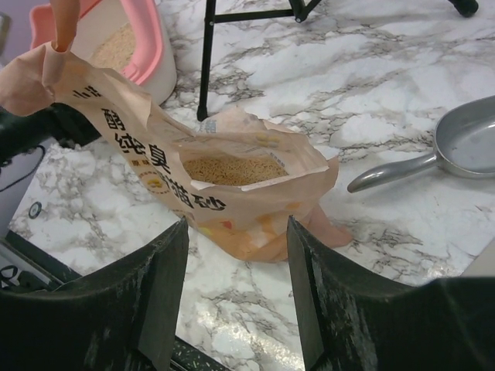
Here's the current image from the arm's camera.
Of the grey metal handle seen at <382, 174> and the grey metal scoop seen at <462, 152>, how many sit further left in the photo than the grey metal scoop seen at <462, 152>: one or none?
a) none b) one
Answer: b)
Numbering the items starting from the image's left edge, which gets number 1, the grey metal scoop seen at <462, 152> or the grey metal handle seen at <382, 174>?
a) the grey metal scoop b) the grey metal handle
Answer: b)
